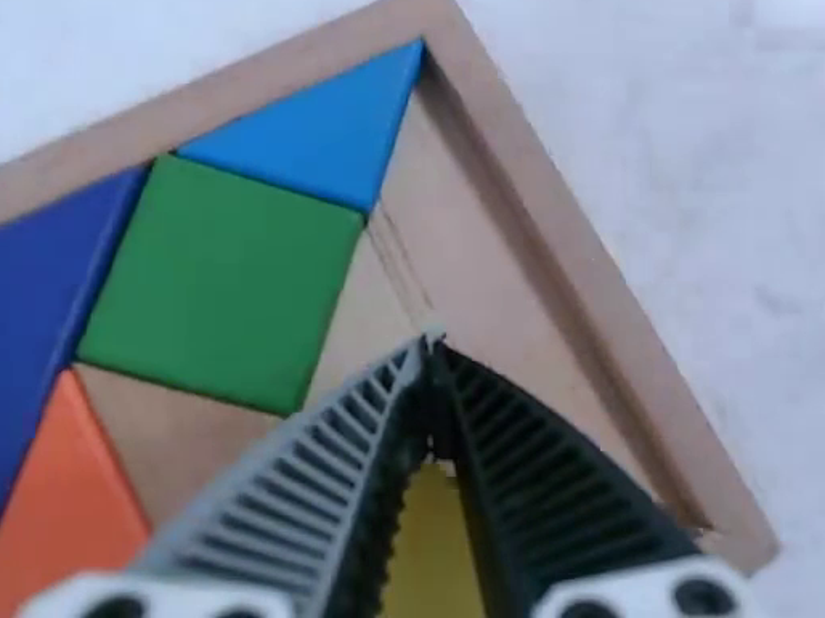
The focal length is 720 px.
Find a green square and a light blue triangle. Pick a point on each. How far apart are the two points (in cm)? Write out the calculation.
Green square: pixel (225, 280), depth ≈ 12.7 cm
Light blue triangle: pixel (320, 138), depth ≈ 13.5 cm
Gap across the image ≈ 3.0 cm
Depth gap = 13.5 − 12.7 = 0.8 cm
Distance = √(gap across the image² + depth gap²) = √(3.0² + 0.8²) = 3.1 cm
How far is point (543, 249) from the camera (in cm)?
13.8
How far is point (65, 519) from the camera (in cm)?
11.4
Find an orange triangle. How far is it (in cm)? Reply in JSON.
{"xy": [58, 514], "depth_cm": 11.4}
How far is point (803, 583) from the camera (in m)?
0.129
